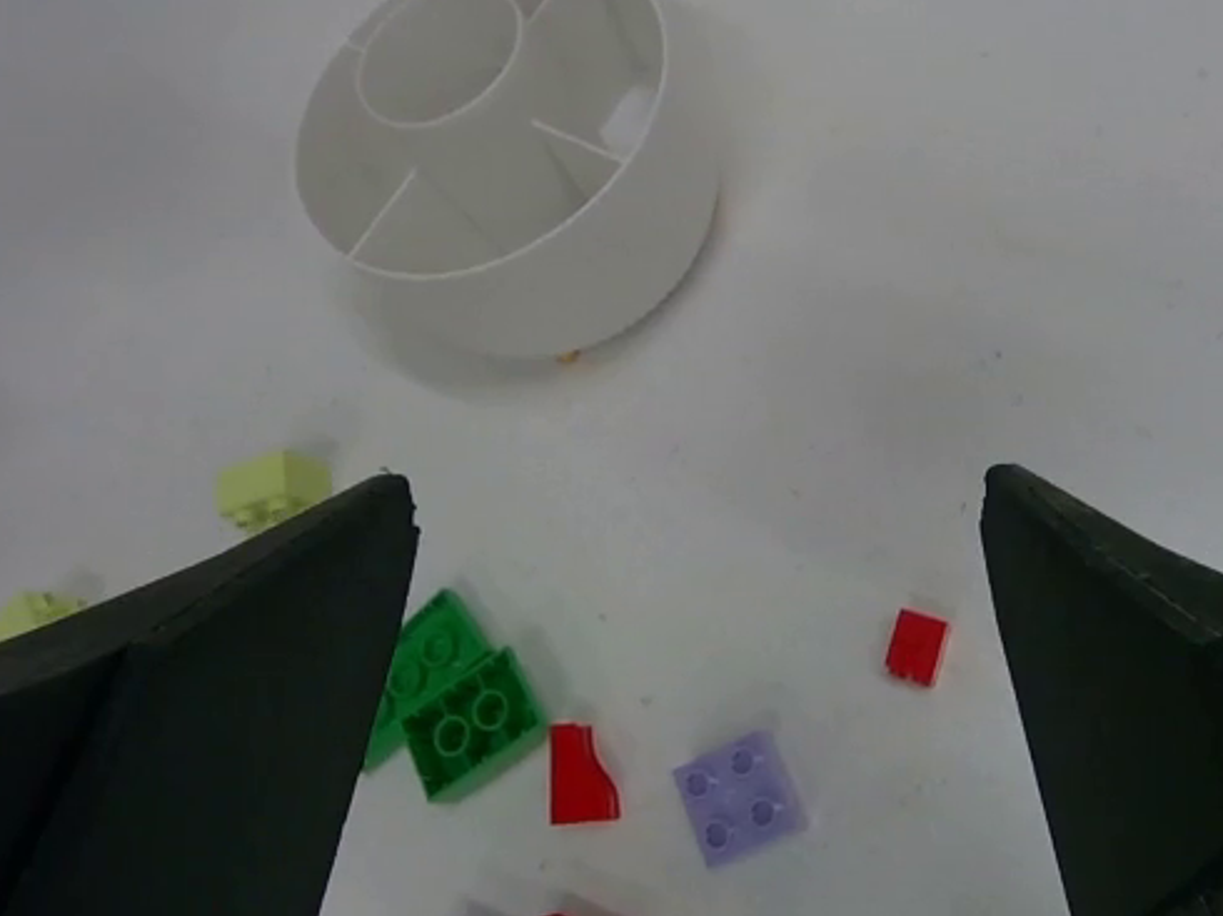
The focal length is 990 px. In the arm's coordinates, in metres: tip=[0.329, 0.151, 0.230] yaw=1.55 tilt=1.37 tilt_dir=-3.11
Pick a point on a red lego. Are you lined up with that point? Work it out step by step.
Red lego: pixel (917, 645)
Where the gripper would land, going straight down: (876, 704)
Offset right in the picture ≈ 0.017 m
Offset up in the picture ≈ 0.015 m
Picture right, in the arm's axes = (cos(yaw), sin(yaw)) = (cos(1.55), sin(1.55)) = (0.021, 1.000)
Picture up, in the arm's axes = (-sin(yaw), cos(yaw)) = (-1.000, 0.021)
Move = offset right × picture right + offset up × picture up = 0.017 × (0.021, 1.000) + 0.015 × (-1.000, 0.021) = (-0.015, 0.017) m
Goal = tip + move = (0.329, 0.151) + (-0.015, 0.017) = (0.314, 0.168) m
Distance to move = √((-0.015)² + 0.017²) = 0.023 m
Lined up (within 0.02 m)? 0.023 ≥ 0.02, so no
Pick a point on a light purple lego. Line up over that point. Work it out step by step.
Light purple lego: pixel (740, 799)
Where the gripper would land, going straight down: (876, 704)
Offset right in the picture ≈ -0.046 m
Offset up in the picture ≈ -0.028 m
Picture right, in the arm's axes = (cos(yaw), sin(yaw)) = (cos(1.55), sin(1.55)) = (0.021, 1.000)
Picture up, in the arm's axes = (-sin(yaw), cos(yaw)) = (-1.000, 0.021)
Move = offset right × picture right + offset up × picture up = -0.046 × (0.021, 1.000) + (-0.028) × (-1.000, 0.021) = (0.027, -0.047) m
Goal = tip + move = (0.329, 0.151) + (0.027, -0.047) = (0.356, 0.104) m
Distance to move = √(0.027² + (-0.047)²) = 0.054 m
Already lined up (within 0.02 m)? 0.054 ≥ 0.02, so no
